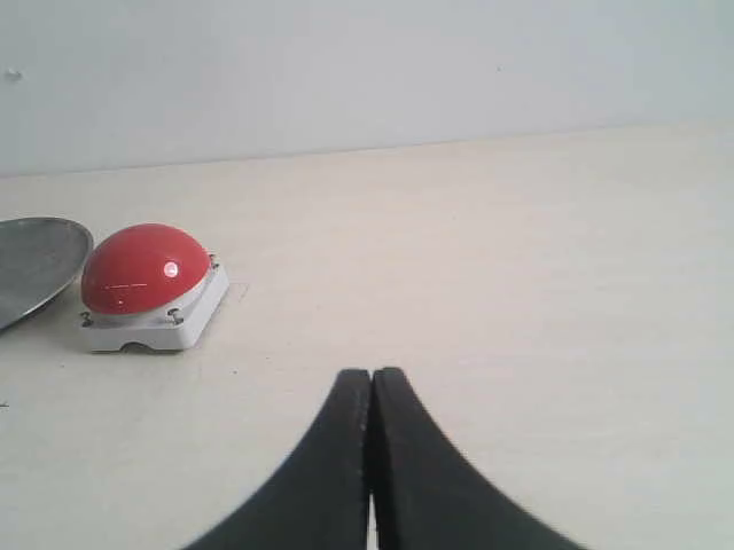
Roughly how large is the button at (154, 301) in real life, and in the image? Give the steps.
Real size ≈ 9.2 cm
Endpoints: (154, 224), (154, 350)
Size in pixels = 350 - 224 = 126 px
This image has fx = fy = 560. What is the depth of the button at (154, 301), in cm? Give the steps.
Distance from the camera = focal length × real size / size in pixels = 560 × 9.2 / 126 = 40.9 cm
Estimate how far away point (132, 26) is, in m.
0.601
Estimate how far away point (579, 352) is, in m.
0.366
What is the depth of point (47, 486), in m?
0.324
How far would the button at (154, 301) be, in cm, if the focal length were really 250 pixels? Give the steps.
Distance from the camera = focal length × real size / size in pixels = 250 × 9.2 / 126 = 18.3 cm
